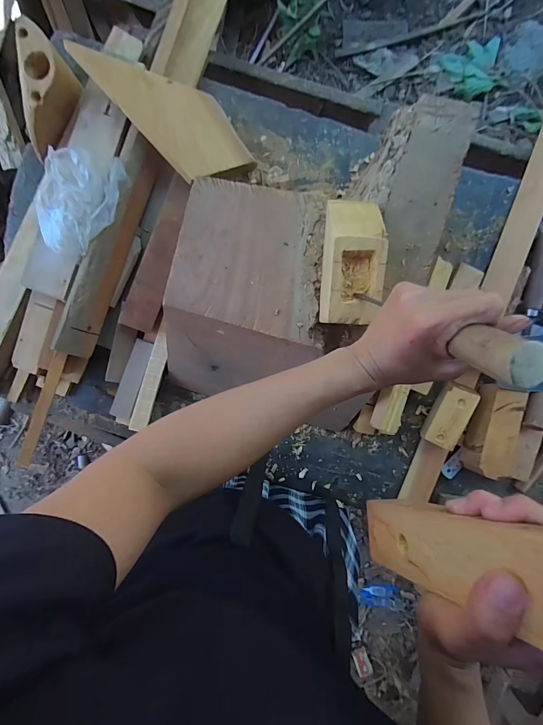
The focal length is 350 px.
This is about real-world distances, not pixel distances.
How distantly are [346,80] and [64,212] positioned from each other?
107.7 cm

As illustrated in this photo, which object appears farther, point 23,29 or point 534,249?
point 534,249

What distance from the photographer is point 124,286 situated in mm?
562

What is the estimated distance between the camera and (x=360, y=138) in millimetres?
581

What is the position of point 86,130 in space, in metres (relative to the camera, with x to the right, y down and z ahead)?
(-0.273, -0.343, 0.511)

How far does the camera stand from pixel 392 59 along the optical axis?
107.0cm

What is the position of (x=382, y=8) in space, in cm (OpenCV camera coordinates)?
(35.1, -111.8, 109.2)

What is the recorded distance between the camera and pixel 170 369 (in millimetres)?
573

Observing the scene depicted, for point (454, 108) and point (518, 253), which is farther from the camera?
point (518, 253)

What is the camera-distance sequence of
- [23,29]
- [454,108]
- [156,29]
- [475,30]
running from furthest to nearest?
[475,30], [156,29], [23,29], [454,108]

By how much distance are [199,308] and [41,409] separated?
324mm

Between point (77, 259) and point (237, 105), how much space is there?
14.30 inches

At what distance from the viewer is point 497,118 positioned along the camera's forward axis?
3.558 feet

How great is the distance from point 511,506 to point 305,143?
0.590 metres

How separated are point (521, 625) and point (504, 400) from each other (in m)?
0.468

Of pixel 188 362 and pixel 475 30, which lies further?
pixel 475 30

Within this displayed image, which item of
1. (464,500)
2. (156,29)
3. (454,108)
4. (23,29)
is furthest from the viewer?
(156,29)

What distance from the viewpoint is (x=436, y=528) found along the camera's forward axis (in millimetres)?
232

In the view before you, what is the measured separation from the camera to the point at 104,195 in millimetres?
490

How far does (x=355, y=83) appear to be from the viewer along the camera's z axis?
1107 mm

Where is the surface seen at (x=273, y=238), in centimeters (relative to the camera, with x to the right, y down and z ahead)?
(0.3, -15.7, 43.9)

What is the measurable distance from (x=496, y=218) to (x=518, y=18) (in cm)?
101.3

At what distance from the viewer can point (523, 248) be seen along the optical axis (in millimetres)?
575
